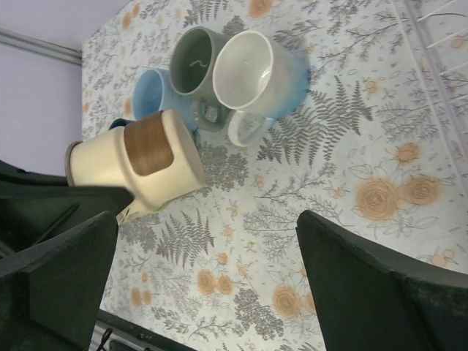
If a bug swapped left and right in a detector, which object would it wrongly call the left one, the white mug at column 279, row 80 or the light blue mug at column 148, row 88?
A. the light blue mug
B. the white mug
B.

If the white mug at column 279, row 80 and the light blue mug at column 148, row 88 were packed in a box in reverse order from how the photo shows them, which side would the light blue mug at column 148, row 88 be on, right or left?
A. left
B. right
B.

If the camera's view of one object were obstructed by the other after lining them up, which would be doing the obstructing, the white mug at column 279, row 80 or the light blue mug at column 148, row 88?
A. the white mug
B. the light blue mug
A.

